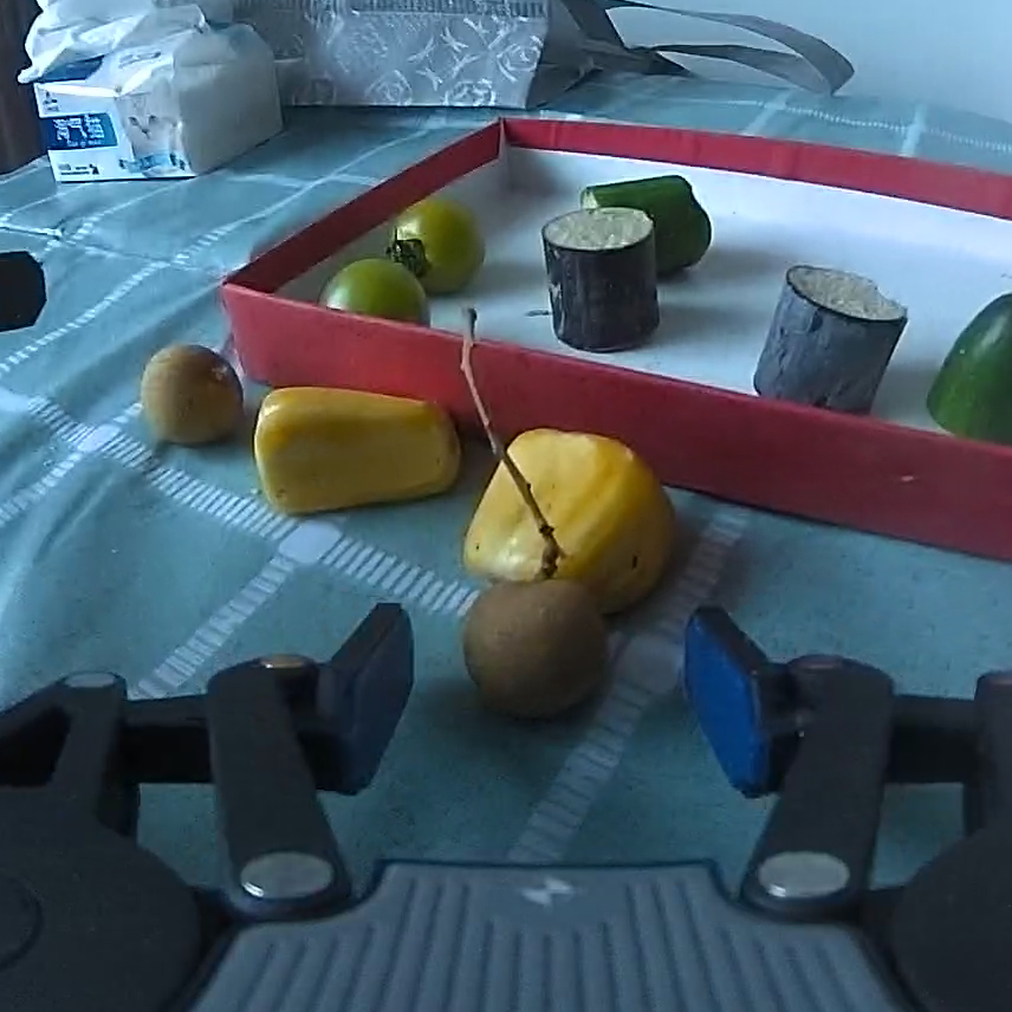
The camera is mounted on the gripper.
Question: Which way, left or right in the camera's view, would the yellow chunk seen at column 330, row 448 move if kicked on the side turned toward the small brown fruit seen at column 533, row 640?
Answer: left

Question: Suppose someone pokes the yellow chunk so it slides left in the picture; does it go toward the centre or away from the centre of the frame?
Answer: away from the centre

